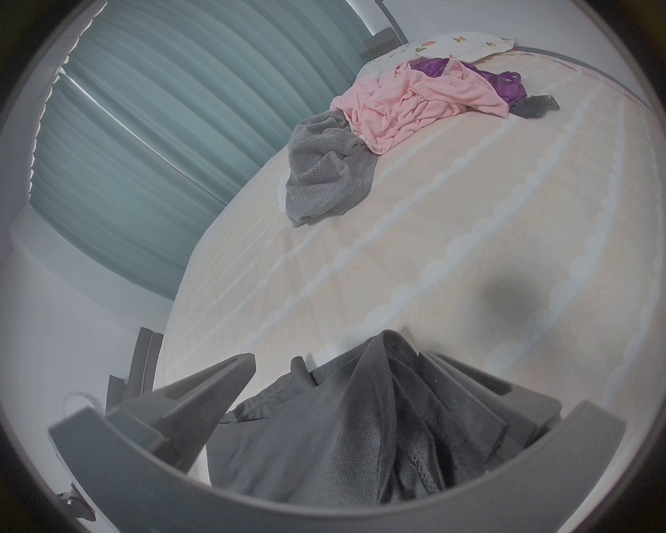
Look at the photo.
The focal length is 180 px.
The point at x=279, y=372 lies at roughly 6.6 inches from the camera.
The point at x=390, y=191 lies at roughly 7.9 inches from the camera.
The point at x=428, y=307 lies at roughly 4.7 inches from the camera.
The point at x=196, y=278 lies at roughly 24.8 inches from the camera.
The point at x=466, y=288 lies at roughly 4.2 inches from the camera.
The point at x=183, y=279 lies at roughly 35.8 inches from the camera.
